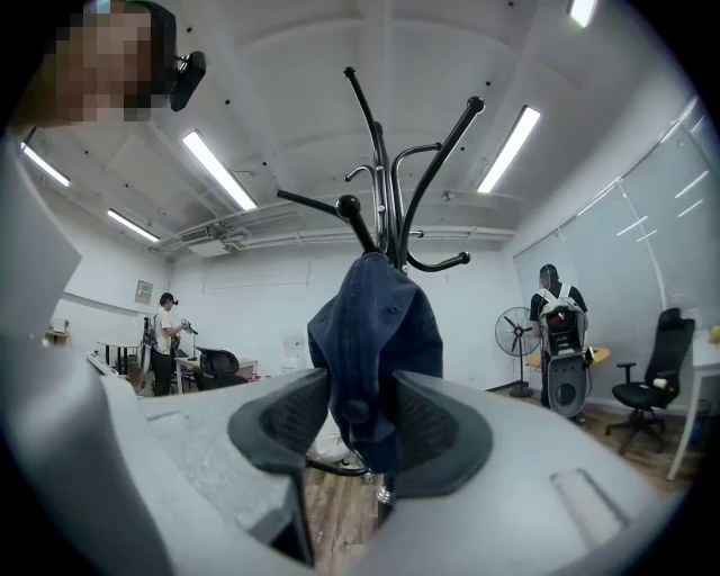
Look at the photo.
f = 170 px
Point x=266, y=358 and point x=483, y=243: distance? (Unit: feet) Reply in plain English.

I'd say 15.3 feet.

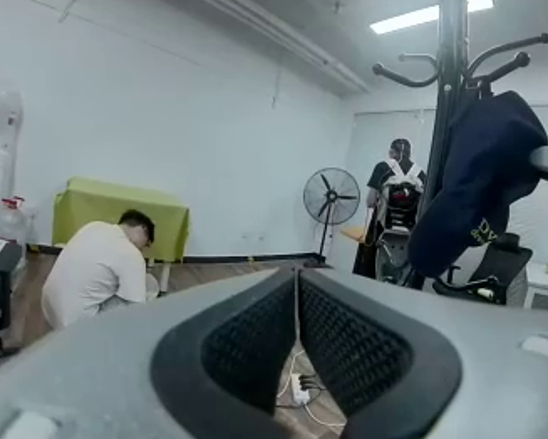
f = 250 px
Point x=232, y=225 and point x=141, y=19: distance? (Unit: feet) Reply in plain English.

I'd say 8.2 feet.

